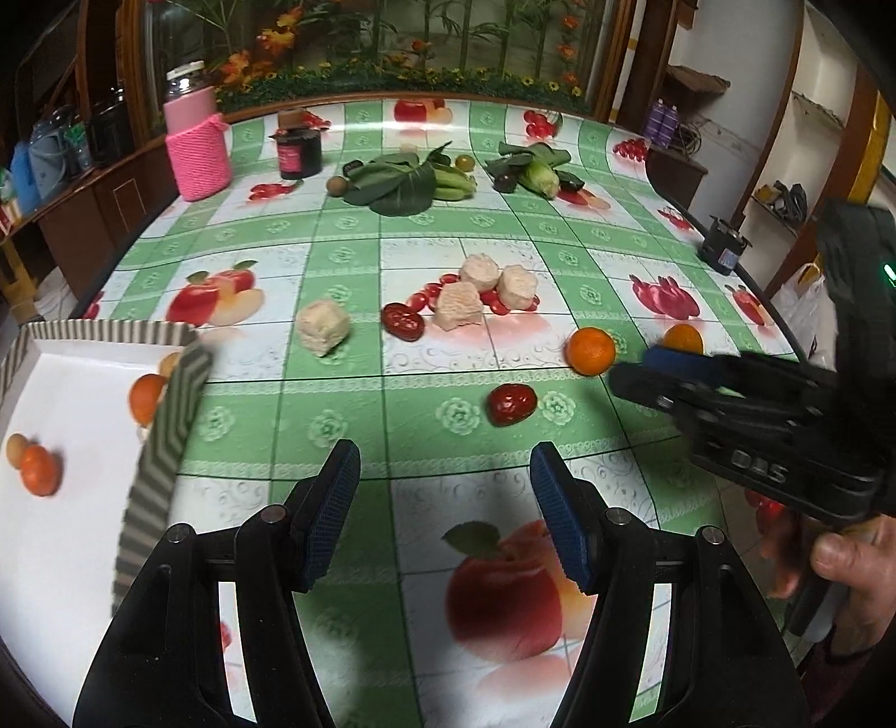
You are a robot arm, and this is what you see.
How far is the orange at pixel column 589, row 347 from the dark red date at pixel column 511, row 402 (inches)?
2.6in
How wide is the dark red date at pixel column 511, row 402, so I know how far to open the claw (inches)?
1.1in
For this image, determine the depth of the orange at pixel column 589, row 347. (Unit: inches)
7.6in
